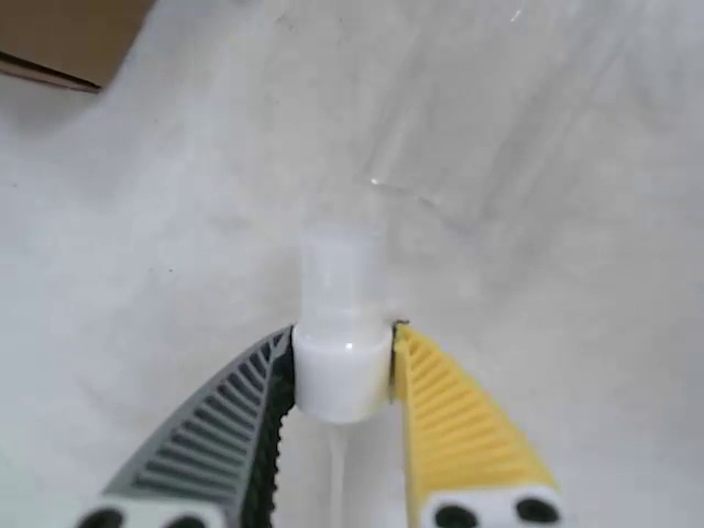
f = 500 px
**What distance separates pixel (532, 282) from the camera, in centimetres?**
14.3 centimetres.

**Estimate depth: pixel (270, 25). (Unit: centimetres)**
15.9 centimetres.

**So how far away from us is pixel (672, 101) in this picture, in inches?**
5.1 inches.

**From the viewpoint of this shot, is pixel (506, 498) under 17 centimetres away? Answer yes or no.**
Yes.

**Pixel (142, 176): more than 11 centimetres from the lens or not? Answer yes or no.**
Yes.

